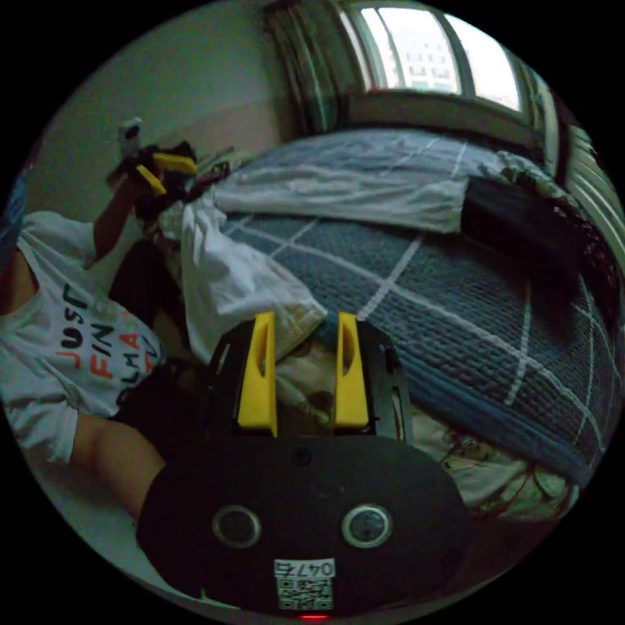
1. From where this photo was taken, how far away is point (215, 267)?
0.323 meters
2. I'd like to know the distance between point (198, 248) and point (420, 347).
0.502 meters
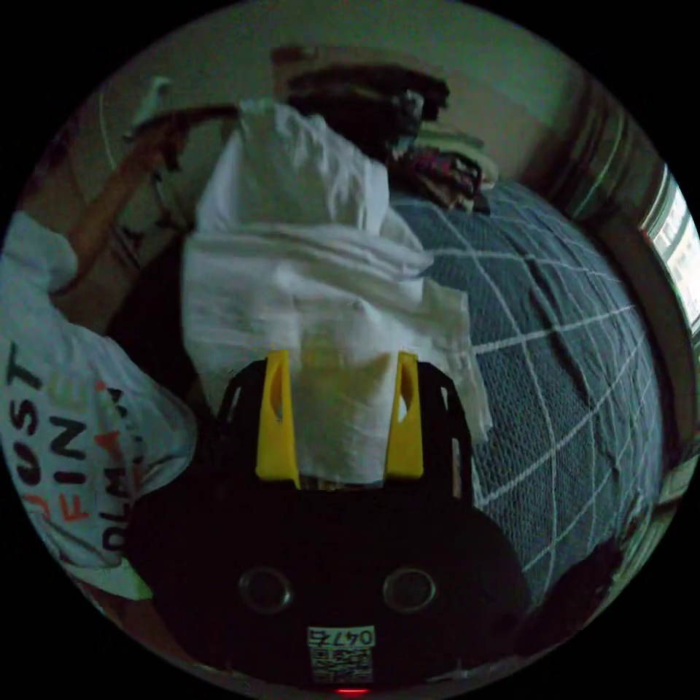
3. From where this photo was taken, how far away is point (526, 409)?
0.279 meters
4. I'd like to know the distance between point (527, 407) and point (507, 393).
0.059 meters
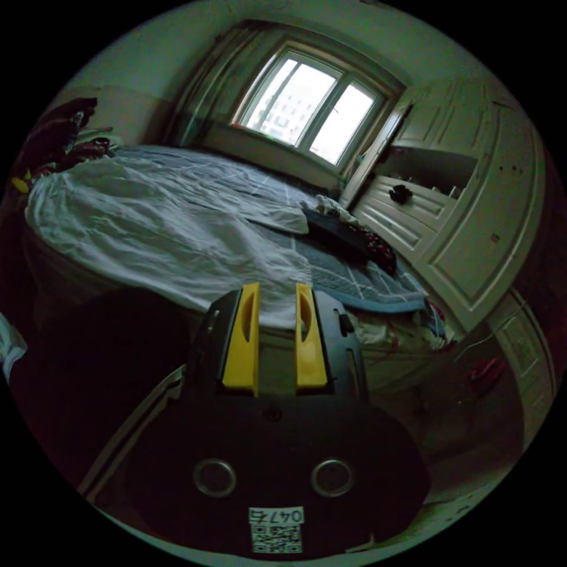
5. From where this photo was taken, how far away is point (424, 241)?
0.969 meters
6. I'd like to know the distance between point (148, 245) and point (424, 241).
1.564 meters
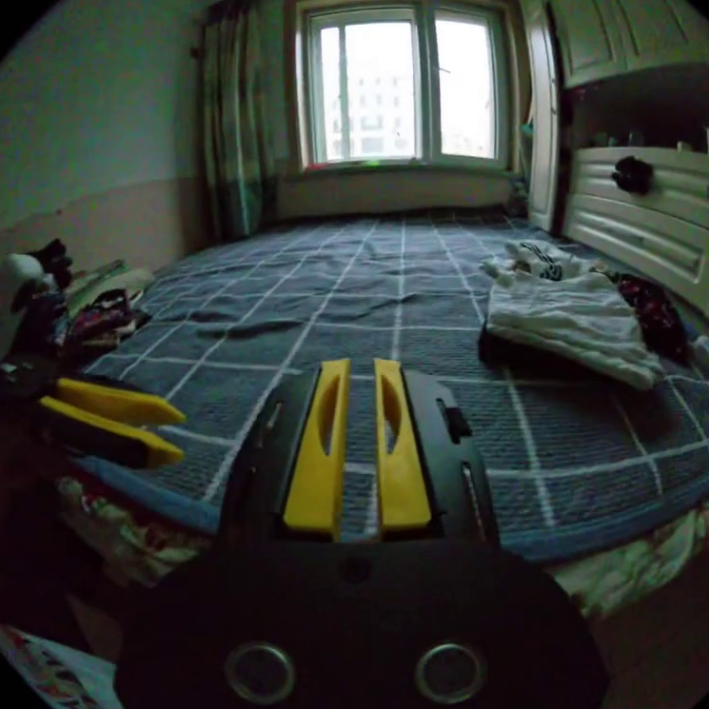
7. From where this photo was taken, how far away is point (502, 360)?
0.537 meters
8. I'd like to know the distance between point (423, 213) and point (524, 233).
1.013 meters
